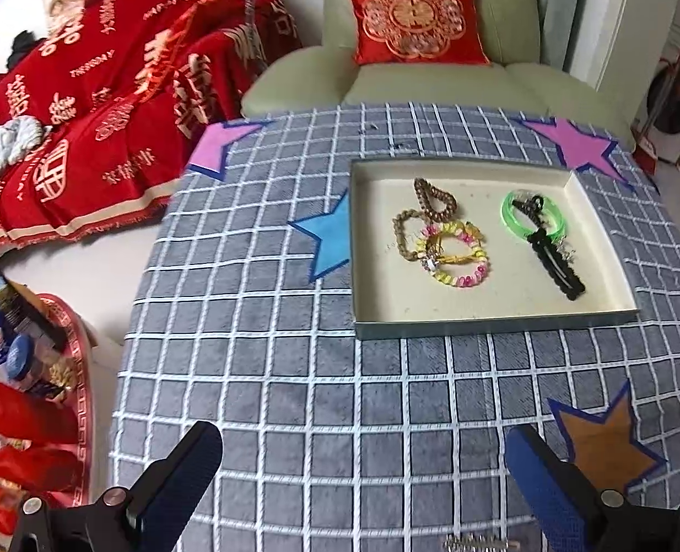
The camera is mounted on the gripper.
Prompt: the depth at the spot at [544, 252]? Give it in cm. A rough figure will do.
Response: Approximately 31 cm.

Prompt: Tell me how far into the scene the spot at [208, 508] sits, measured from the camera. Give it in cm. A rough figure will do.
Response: Approximately 22 cm.

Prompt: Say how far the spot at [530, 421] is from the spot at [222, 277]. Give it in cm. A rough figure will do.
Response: Approximately 33 cm.

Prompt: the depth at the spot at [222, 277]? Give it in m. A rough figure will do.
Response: Approximately 0.35 m.

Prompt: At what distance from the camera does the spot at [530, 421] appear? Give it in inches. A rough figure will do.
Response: Approximately 9 in.

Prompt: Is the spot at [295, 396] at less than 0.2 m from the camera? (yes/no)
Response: No.

